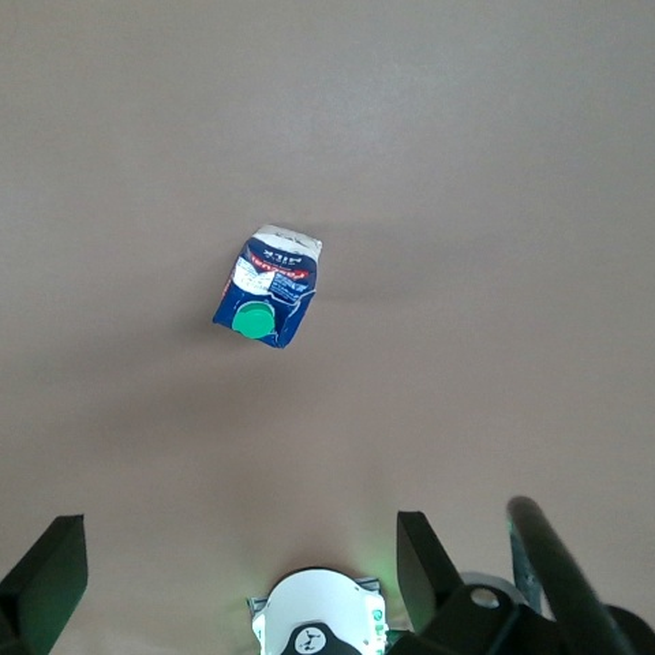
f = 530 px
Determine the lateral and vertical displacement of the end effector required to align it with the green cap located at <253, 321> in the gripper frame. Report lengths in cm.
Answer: left 0.6 cm, then up 3.3 cm
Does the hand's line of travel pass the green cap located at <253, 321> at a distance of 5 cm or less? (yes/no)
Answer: yes
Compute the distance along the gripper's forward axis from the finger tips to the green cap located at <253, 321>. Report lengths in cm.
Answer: 29.0 cm
